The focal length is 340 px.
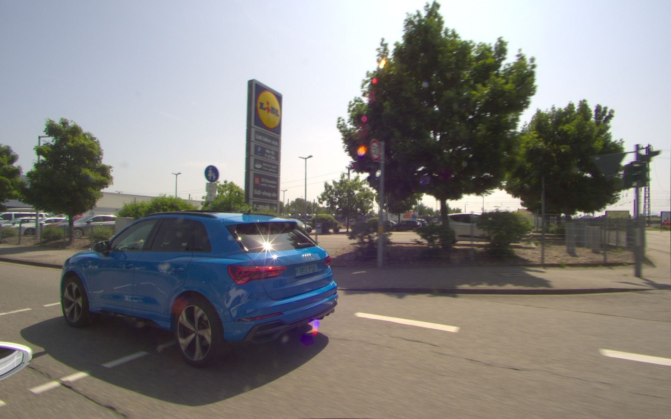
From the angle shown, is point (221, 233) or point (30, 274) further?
point (30, 274)

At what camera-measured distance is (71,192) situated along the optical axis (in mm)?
18219

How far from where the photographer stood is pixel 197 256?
3640mm

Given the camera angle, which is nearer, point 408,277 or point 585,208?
point 408,277

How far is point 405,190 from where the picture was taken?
13.0m

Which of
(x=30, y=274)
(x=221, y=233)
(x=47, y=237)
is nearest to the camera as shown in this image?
(x=221, y=233)

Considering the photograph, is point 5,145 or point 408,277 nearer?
point 408,277

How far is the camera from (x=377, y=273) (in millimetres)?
8997

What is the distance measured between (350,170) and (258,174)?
4886mm

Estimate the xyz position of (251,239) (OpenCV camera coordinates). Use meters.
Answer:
(-0.85, 0.23, 3.46)

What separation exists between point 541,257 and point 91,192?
69.4ft

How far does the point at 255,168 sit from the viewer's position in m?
15.7

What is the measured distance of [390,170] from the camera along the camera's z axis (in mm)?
11511

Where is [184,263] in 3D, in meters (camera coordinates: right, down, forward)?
(-1.63, 0.49, 3.70)

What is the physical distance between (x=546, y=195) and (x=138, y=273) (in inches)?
847

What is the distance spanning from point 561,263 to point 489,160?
3.80 meters

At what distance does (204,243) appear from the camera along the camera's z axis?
160 inches

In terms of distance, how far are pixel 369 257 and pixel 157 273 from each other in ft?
26.2

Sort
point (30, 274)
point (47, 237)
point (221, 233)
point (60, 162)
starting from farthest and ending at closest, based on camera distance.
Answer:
point (47, 237)
point (60, 162)
point (30, 274)
point (221, 233)

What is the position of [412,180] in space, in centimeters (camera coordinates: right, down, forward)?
(262, -116, 1171)

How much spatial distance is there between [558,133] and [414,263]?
1571 cm

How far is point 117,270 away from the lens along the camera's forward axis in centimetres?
431

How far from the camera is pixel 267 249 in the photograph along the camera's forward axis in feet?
11.0
